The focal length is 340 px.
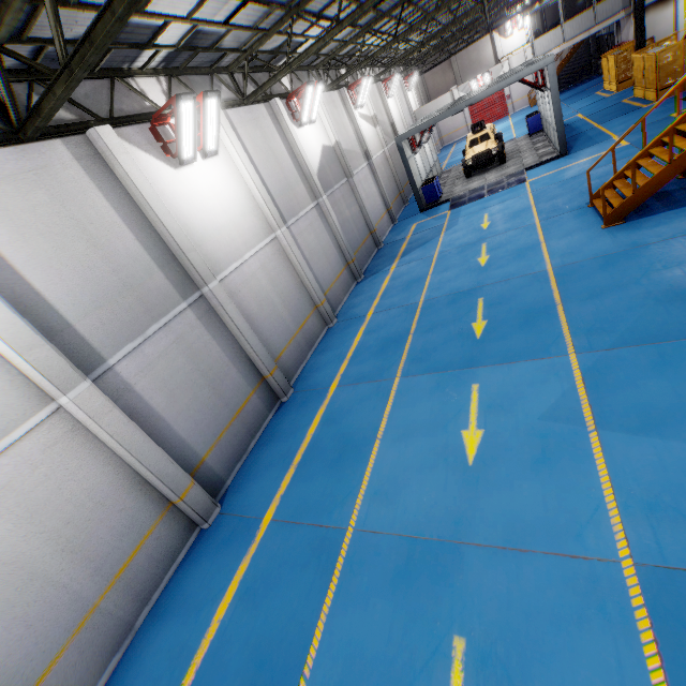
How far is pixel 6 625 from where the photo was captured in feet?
16.6

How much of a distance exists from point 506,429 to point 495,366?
185 cm

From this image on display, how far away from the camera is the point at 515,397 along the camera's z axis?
22.4ft

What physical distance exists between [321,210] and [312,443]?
34.3ft

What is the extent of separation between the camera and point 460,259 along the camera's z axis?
43.6 ft

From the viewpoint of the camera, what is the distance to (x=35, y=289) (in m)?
6.05

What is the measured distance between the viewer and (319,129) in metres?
16.2

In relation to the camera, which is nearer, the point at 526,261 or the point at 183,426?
the point at 183,426

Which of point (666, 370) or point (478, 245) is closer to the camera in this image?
point (666, 370)

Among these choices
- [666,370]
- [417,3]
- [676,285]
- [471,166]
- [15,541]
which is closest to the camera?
[15,541]

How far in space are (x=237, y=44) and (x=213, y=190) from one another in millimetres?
4530

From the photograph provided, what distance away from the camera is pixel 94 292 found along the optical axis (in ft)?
22.4

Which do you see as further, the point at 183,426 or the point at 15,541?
the point at 183,426

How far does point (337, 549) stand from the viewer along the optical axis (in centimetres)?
593

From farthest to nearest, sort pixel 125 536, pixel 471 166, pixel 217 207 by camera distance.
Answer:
1. pixel 471 166
2. pixel 217 207
3. pixel 125 536

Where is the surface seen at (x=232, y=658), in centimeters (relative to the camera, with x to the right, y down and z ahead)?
(-170, 484, 526)

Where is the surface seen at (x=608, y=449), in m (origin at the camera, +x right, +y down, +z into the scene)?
(4.05, 1.63, 5.23)

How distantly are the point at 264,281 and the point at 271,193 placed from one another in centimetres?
353

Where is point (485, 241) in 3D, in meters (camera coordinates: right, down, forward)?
(5.64, -4.03, 13.63)

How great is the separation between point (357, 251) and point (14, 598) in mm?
15805

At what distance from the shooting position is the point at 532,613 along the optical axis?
4.12 meters

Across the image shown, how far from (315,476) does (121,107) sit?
380 inches

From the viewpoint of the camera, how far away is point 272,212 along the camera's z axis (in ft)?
38.4
